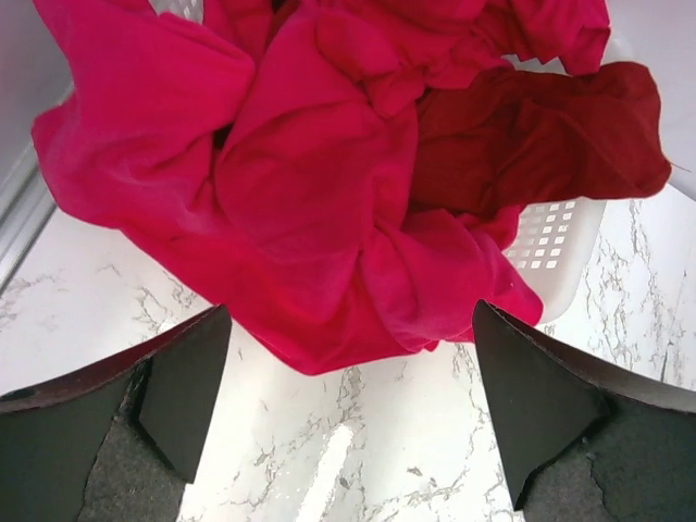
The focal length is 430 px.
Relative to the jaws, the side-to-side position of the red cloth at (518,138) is 0.14 meters to the right.
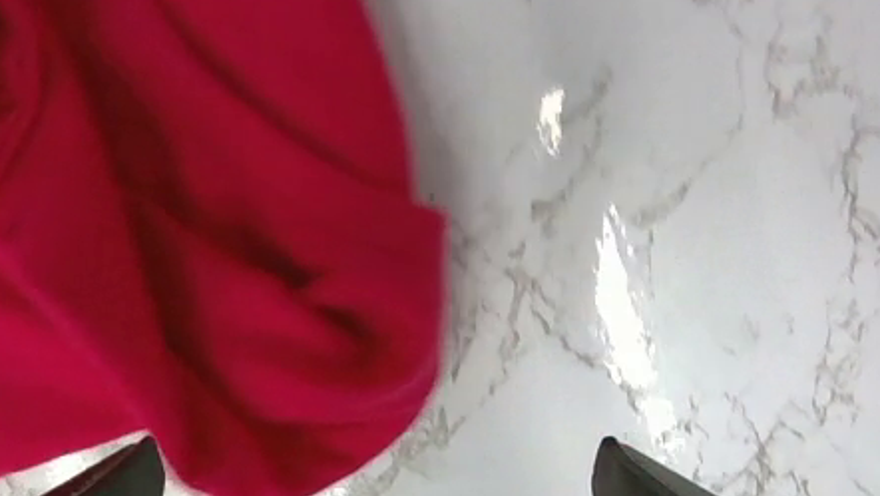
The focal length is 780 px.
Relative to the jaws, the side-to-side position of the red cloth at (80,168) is 0.08 meters to the left.
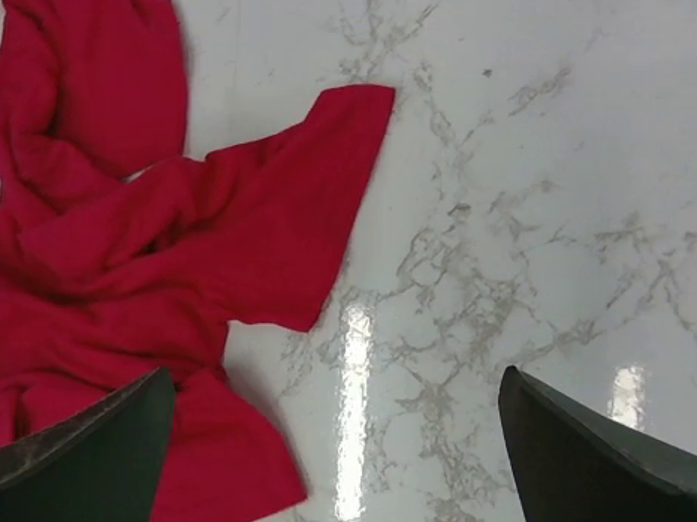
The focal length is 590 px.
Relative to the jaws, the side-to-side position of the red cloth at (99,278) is 0.17 meters to the left.
